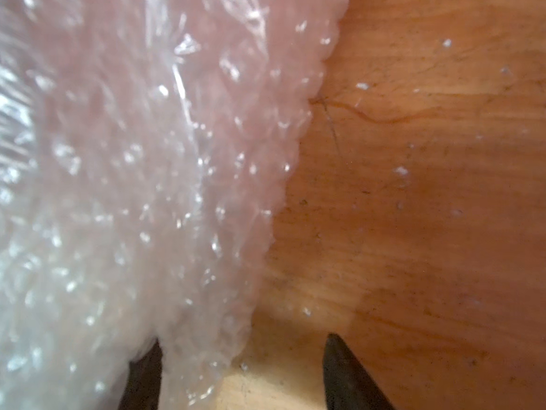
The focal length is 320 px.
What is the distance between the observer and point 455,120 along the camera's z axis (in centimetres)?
9.5

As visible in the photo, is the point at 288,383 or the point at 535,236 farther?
the point at 288,383

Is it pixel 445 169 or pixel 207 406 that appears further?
pixel 207 406

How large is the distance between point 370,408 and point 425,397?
44 millimetres

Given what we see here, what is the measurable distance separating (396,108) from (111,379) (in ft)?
0.374

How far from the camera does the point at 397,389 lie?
0.108 meters

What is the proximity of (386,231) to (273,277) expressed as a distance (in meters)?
0.040

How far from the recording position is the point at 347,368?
85mm

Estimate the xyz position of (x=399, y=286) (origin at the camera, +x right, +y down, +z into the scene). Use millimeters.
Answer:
(38, 23, 104)

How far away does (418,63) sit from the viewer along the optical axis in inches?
3.73

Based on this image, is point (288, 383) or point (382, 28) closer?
point (382, 28)

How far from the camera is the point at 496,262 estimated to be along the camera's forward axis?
3.83 inches

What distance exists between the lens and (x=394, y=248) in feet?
0.338

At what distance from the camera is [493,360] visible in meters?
0.101

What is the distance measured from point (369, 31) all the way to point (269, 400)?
120 mm

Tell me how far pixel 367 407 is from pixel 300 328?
0.134 feet

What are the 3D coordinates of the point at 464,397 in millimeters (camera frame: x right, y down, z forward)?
(55, 52, 104)

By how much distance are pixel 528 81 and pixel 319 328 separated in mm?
90

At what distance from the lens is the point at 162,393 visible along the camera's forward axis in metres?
0.109

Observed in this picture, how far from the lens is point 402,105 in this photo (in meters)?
0.097

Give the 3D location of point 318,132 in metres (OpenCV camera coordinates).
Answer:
(0.014, -0.022, 0.103)
